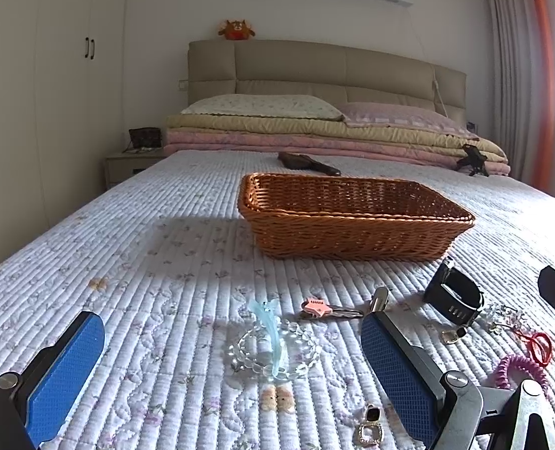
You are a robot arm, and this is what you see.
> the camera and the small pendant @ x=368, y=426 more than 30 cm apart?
No.
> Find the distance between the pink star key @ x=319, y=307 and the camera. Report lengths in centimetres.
About 24.5 cm.
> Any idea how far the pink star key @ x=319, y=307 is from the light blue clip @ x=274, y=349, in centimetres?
About 5.6 cm.
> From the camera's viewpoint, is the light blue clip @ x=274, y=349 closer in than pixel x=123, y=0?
Yes.
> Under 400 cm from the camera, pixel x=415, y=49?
Yes.
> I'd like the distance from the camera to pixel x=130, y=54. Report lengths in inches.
About 67.0 in.
